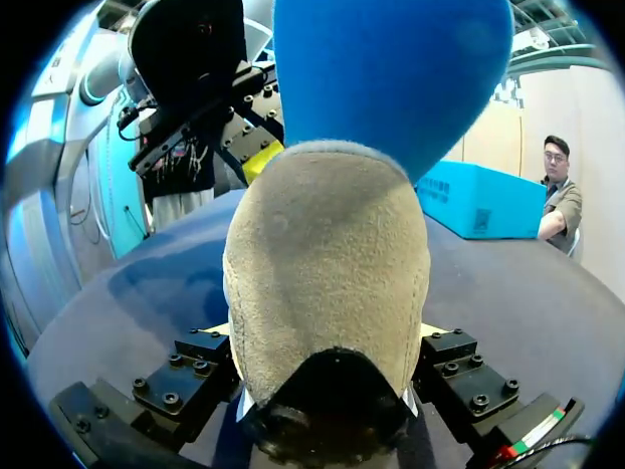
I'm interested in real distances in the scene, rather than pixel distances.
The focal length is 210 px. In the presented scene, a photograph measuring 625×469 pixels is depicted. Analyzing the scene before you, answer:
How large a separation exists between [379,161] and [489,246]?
0.38 metres

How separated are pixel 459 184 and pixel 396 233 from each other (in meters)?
0.38

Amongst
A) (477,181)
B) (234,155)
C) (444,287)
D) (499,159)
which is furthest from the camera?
(499,159)

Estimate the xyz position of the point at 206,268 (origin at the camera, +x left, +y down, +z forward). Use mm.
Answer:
(139, 43, 250)

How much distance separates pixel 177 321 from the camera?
0.15 m

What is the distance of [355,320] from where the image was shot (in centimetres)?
5.5

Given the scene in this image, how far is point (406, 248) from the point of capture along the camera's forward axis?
0.197 feet

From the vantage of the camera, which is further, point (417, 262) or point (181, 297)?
point (181, 297)

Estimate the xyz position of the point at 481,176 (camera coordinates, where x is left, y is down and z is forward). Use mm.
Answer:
(-295, -107, 274)

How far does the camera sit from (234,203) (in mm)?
615

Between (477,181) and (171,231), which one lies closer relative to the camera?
(477,181)

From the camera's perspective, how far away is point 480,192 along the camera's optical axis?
0.935 feet

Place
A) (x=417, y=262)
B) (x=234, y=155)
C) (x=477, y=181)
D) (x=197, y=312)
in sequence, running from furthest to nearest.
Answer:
(x=477, y=181)
(x=197, y=312)
(x=234, y=155)
(x=417, y=262)

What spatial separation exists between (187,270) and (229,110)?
219mm

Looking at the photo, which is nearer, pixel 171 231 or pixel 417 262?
pixel 417 262

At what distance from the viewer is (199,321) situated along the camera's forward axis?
159 millimetres

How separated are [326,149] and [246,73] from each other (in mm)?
92

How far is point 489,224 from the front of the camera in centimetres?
30.6

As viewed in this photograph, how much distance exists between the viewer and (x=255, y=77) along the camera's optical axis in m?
0.10

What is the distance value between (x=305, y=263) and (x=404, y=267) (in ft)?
0.10

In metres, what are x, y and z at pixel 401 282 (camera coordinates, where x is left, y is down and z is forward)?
(-0.027, 0.014, 0.058)

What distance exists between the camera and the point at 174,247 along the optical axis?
31.3 cm

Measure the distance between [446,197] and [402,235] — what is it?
418 mm
